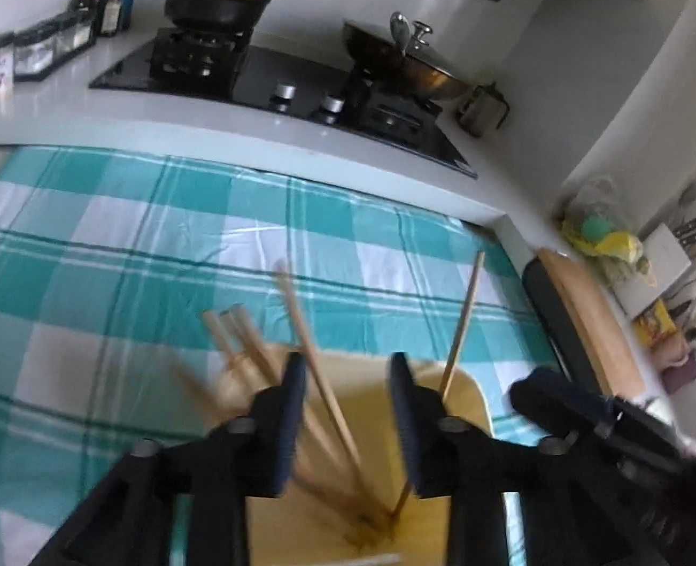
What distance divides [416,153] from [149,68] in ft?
1.726

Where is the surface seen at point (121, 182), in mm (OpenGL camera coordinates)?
(-279, 123, -324)

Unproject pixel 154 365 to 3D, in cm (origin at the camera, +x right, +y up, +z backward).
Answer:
(-16.0, -6.9, -23.5)

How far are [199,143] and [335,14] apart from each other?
0.652 meters

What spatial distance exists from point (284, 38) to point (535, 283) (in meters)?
0.869

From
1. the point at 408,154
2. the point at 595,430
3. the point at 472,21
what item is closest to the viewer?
the point at 595,430

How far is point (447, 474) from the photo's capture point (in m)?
0.070

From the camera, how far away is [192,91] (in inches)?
16.24

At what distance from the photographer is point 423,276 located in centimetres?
45.1

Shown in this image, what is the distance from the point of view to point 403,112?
2.085 feet

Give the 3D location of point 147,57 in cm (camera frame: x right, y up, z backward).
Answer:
(-39.0, 43.6, -44.1)

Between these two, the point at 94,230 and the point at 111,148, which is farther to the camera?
the point at 111,148

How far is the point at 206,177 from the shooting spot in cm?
38.6

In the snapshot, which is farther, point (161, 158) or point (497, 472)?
point (161, 158)

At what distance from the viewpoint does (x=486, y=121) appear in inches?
35.07

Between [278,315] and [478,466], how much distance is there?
0.273 metres

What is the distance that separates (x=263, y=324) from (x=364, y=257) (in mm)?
172

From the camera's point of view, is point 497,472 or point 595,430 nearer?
point 497,472

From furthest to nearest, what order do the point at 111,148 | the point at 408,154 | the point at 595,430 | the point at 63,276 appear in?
the point at 408,154 > the point at 111,148 > the point at 63,276 > the point at 595,430

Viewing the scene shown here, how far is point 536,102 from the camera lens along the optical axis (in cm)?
73.9

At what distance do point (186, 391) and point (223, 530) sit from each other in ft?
0.728

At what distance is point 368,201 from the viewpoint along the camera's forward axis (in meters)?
0.493

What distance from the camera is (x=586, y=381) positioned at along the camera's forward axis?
15.64 inches
